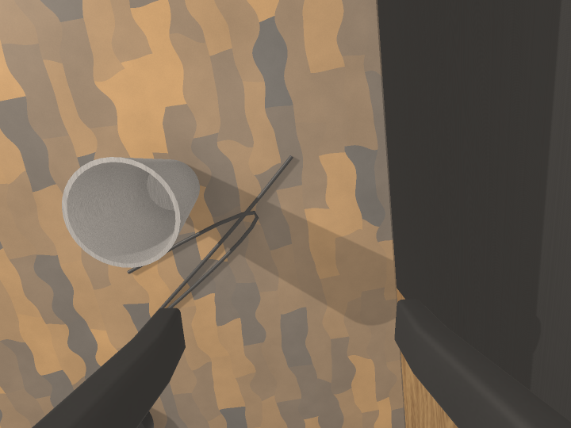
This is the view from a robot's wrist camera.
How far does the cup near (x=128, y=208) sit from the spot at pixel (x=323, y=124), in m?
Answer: Roughly 0.184 m.
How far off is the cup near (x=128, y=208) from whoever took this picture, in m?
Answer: Around 0.249 m.
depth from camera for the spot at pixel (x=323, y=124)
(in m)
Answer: I'd say 0.275 m.
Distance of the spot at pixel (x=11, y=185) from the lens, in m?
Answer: Maybe 0.279 m.
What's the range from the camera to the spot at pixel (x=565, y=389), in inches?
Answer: That's 19.6 in.
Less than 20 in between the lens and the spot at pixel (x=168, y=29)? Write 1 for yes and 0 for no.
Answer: 1
